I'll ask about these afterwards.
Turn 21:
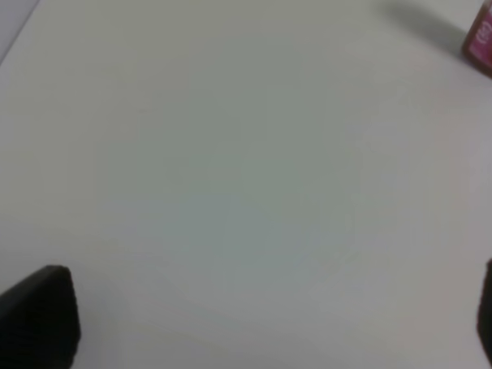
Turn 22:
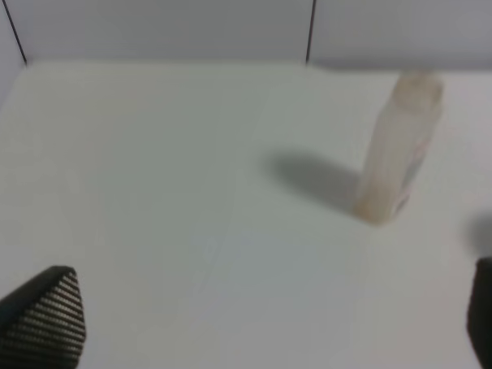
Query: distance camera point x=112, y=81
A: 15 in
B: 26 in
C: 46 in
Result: B
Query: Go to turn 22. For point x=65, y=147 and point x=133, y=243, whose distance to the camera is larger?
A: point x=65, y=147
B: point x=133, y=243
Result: A
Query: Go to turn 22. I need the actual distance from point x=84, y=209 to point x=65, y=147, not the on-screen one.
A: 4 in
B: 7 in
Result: A
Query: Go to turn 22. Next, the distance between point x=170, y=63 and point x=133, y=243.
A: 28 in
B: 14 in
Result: B
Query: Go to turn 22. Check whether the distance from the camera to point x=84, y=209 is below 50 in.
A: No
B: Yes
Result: B
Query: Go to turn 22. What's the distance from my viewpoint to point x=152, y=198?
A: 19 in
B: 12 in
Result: A
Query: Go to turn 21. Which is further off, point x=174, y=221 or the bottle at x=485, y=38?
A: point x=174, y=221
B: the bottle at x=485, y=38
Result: B
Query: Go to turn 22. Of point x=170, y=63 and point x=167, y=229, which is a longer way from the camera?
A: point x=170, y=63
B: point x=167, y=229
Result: A
